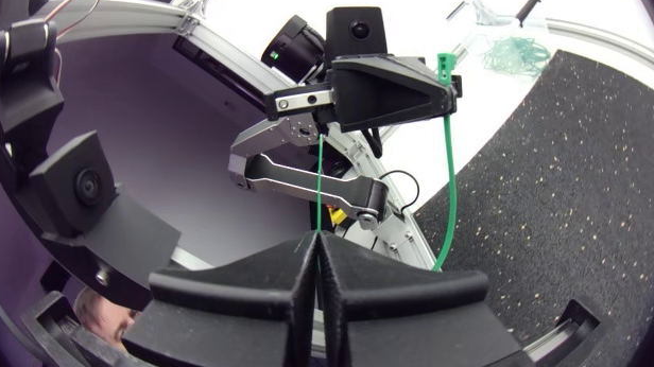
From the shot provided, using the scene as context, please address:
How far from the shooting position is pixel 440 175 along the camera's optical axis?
1.696 feet

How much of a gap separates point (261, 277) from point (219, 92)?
2958 mm

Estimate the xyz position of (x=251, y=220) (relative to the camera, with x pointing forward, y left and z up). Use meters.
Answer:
(1.819, 0.594, -0.292)

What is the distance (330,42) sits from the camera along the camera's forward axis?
169 mm

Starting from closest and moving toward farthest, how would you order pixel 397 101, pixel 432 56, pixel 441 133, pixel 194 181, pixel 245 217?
pixel 397 101, pixel 441 133, pixel 432 56, pixel 194 181, pixel 245 217

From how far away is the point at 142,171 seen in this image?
4.223 ft

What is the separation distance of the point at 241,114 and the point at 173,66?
3.582 feet

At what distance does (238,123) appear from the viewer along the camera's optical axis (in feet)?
8.931

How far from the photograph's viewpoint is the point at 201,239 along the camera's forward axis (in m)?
1.352

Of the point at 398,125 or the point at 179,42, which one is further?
the point at 179,42

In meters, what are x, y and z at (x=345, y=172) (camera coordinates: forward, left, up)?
(0.868, -0.067, 0.040)

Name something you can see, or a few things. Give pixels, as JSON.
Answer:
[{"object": "transparent bin", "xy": [482, 23]}]

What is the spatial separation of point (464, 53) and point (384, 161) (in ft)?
1.587

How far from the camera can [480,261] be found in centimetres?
32.6

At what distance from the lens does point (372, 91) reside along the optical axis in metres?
0.135

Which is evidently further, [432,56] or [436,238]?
[432,56]

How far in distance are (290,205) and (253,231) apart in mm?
686

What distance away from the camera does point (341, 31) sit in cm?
16.2
